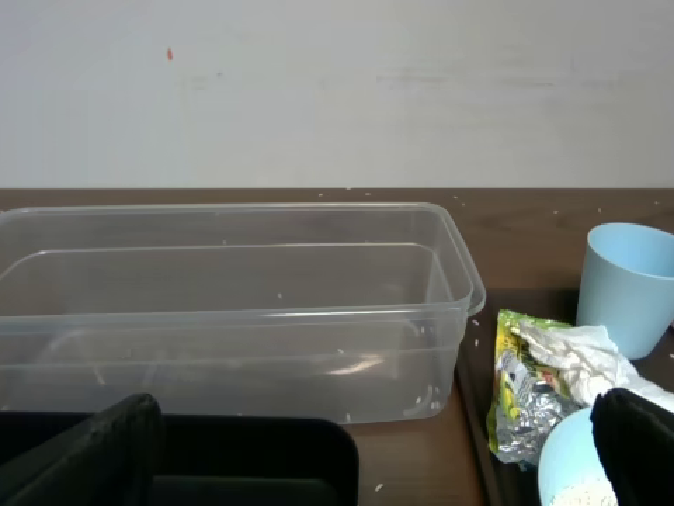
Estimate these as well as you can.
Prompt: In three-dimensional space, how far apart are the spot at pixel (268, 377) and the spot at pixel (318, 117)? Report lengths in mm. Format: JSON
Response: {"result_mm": 391}

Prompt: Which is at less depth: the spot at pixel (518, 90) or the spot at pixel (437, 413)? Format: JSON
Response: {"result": "spot at pixel (437, 413)"}

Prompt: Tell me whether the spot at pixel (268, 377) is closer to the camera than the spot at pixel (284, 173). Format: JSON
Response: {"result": true}

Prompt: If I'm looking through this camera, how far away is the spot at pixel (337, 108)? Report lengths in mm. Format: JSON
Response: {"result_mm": 564}

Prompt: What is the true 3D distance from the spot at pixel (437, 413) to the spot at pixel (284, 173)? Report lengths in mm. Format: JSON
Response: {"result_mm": 404}

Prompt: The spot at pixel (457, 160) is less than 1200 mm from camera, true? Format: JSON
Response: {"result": true}

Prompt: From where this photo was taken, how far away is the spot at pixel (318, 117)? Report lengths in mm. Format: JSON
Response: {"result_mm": 570}

